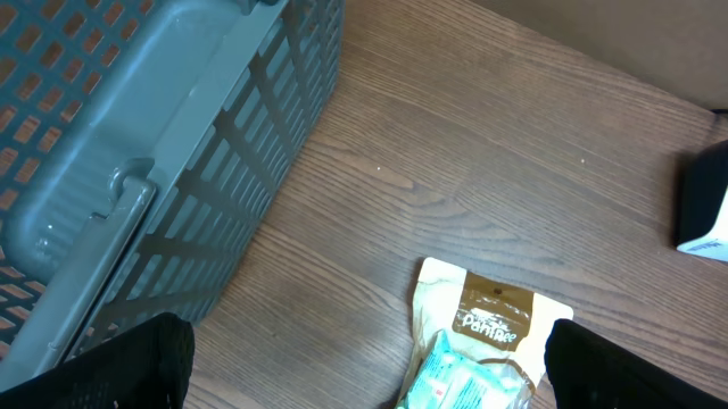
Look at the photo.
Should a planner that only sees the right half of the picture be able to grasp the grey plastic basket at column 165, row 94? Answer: no
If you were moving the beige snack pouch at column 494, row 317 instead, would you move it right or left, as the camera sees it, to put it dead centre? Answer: left
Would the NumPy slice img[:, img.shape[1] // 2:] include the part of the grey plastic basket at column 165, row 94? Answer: no
